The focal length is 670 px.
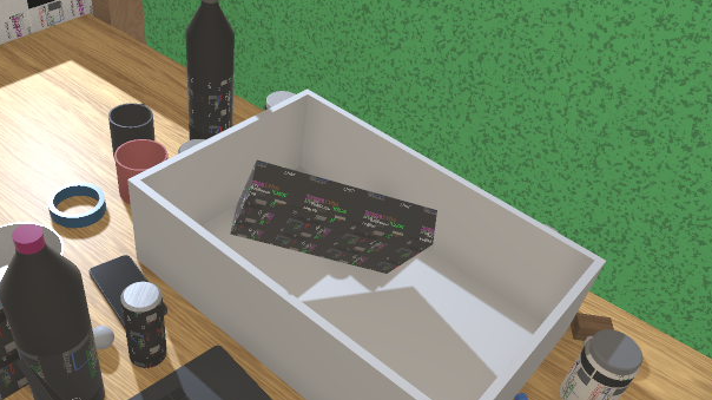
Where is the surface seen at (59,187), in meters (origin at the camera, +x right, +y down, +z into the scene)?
(-0.523, -0.023, 1.170)

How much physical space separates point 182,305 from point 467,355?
1.489 ft

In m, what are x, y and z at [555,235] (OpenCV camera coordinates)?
(0.304, 0.054, 1.033)

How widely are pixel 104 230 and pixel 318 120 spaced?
0.429 m

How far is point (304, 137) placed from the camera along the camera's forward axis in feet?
4.253

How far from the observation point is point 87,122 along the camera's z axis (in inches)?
53.62

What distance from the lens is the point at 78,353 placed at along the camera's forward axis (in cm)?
78.7

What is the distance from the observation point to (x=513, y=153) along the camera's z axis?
1.378m

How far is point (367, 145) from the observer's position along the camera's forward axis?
119.8 centimetres

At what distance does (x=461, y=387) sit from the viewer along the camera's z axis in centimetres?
99.6

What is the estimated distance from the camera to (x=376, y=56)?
1.467 metres

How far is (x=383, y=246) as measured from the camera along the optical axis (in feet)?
3.267

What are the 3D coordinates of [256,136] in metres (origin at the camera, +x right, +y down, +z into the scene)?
(-0.174, -0.111, 1.174)

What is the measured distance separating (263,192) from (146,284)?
0.200 metres

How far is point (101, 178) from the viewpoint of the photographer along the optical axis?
123.8 centimetres
